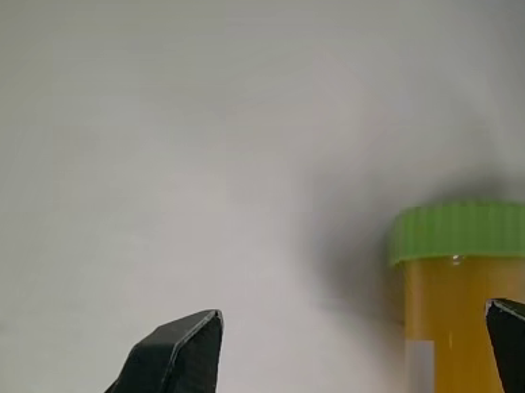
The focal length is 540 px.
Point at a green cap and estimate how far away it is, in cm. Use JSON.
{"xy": [452, 228], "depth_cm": 12.5}
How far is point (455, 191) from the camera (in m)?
0.146
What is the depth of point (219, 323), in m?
0.098
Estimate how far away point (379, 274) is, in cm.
14.6
